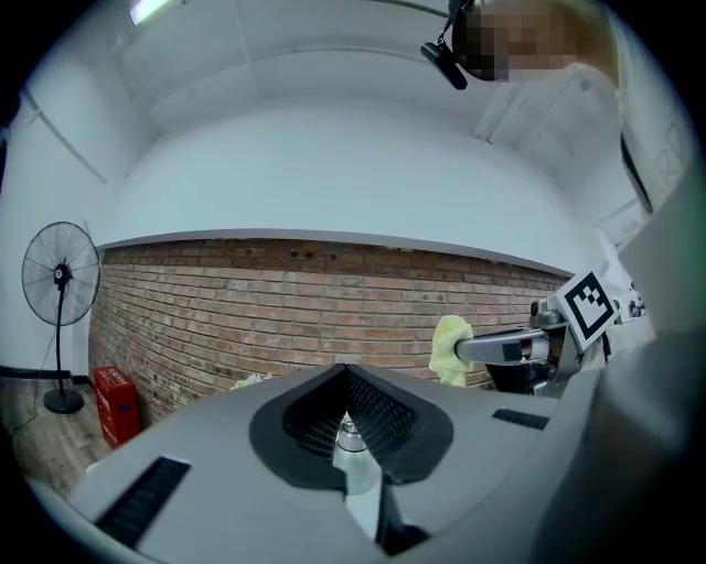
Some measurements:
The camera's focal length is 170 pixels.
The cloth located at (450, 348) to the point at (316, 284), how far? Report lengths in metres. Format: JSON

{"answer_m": 0.668}

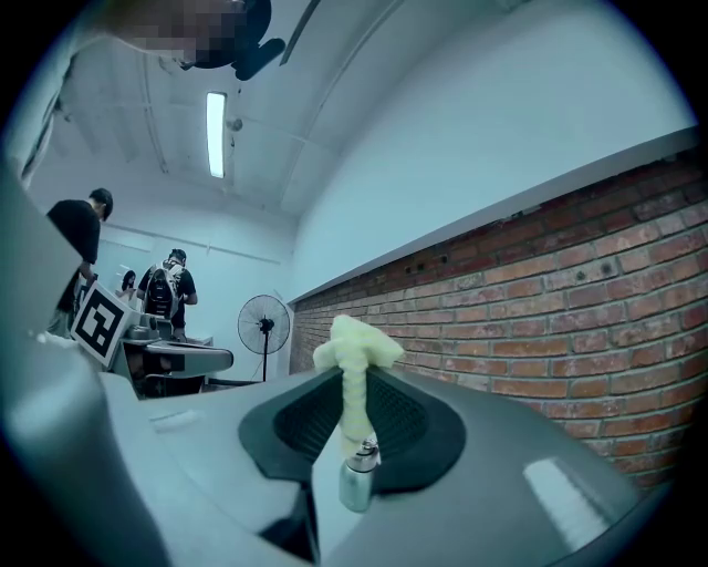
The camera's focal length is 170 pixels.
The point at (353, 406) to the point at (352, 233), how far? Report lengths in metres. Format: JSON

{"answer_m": 1.112}

